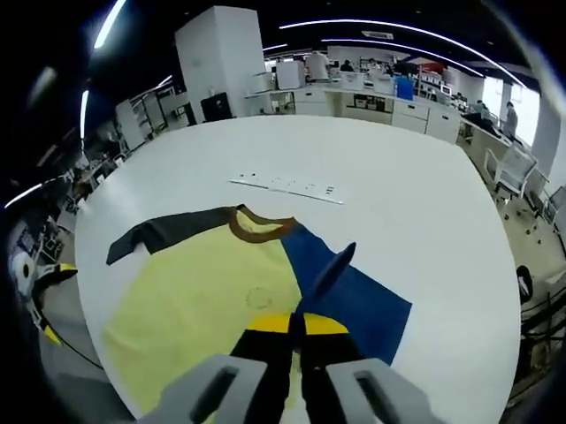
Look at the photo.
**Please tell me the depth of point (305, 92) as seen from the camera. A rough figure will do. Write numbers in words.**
One hundred seventy-seven centimetres

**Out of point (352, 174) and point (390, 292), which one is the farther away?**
Point (352, 174)

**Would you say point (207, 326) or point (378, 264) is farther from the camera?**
Point (378, 264)

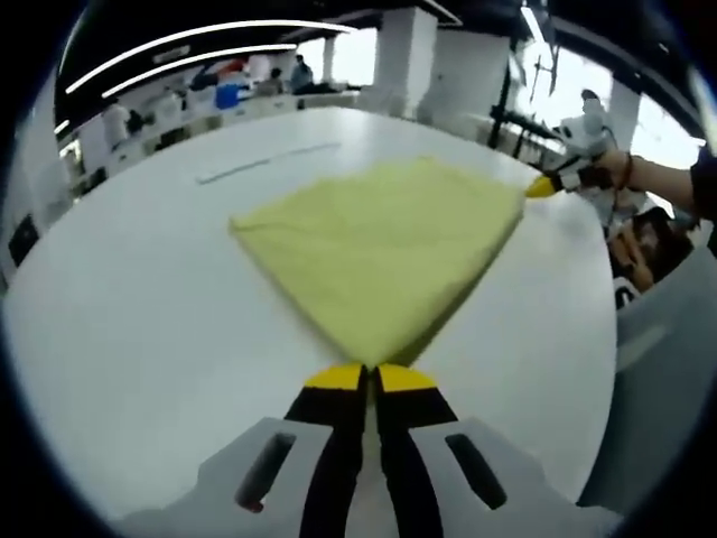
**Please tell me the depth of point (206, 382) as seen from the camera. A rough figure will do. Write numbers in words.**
Eleven centimetres

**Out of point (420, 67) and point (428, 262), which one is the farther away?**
Point (420, 67)

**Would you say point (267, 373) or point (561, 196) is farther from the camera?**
Point (561, 196)

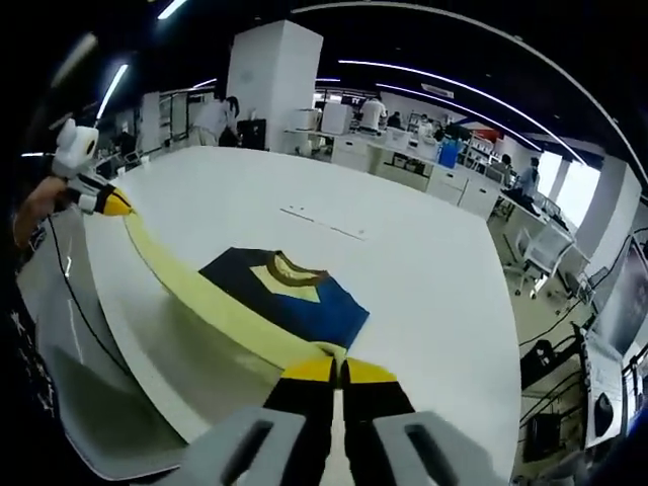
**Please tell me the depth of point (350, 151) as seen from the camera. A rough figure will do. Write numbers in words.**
Two hundred twenty-three centimetres

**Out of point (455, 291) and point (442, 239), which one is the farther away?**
Point (442, 239)

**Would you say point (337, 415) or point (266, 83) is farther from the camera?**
Point (266, 83)

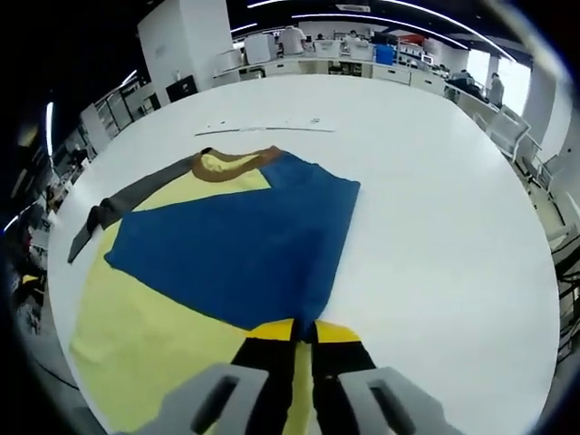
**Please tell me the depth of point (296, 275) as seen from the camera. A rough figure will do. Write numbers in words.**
Thirteen centimetres

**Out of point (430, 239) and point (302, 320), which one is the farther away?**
Point (430, 239)

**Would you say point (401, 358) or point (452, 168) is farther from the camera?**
Point (452, 168)

